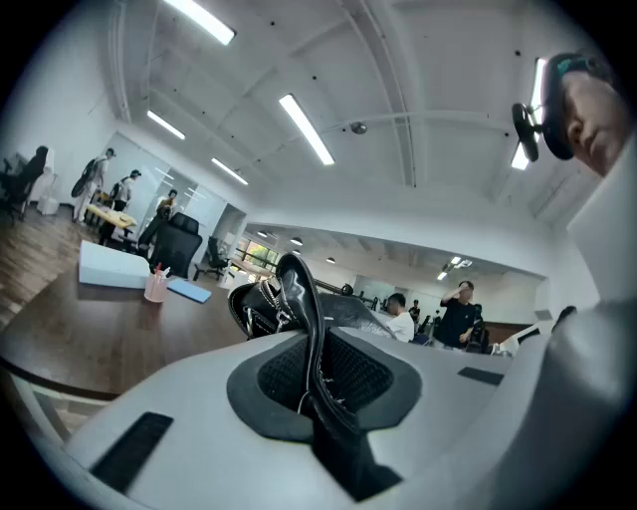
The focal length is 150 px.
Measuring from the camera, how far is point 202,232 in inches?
171.30

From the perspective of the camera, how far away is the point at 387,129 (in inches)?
78.06

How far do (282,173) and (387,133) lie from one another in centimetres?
354.2

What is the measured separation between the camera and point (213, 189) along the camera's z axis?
4.280 m

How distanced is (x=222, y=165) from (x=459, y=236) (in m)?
5.671

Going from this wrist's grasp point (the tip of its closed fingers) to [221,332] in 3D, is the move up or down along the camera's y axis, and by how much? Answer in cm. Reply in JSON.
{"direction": "down", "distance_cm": 25.3}

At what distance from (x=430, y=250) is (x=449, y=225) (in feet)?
1.803

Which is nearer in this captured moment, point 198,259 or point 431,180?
point 431,180

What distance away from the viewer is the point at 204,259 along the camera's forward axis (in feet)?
14.867

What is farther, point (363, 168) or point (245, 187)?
point (245, 187)

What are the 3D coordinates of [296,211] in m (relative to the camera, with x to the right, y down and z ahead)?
(-0.691, -1.243, 4.253)

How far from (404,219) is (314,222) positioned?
209.4cm

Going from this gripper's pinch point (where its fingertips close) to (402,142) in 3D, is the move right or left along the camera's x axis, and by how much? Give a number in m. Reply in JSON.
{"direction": "right", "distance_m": 1.368}

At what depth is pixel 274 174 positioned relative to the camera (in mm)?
4736

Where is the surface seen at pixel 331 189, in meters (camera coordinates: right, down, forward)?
(0.323, -1.712, 3.786)

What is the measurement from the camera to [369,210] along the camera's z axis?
3002mm

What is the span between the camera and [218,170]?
4203 mm

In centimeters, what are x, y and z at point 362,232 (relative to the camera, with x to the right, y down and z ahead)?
(85.7, -43.0, 290.1)

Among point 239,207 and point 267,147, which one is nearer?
point 267,147

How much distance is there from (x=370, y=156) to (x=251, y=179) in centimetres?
451.2

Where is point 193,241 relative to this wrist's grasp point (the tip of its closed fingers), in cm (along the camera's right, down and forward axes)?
(-148.5, -20.1, 133.9)

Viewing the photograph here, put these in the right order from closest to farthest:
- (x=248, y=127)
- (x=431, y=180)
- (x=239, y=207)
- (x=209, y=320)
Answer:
(x=209, y=320), (x=431, y=180), (x=248, y=127), (x=239, y=207)

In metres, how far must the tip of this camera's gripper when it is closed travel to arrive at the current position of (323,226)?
3.456

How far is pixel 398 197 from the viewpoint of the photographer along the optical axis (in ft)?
9.005

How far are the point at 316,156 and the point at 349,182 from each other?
1.075 metres

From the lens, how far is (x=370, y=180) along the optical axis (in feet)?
10.574

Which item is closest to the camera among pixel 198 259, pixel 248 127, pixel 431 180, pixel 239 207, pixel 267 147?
pixel 431 180
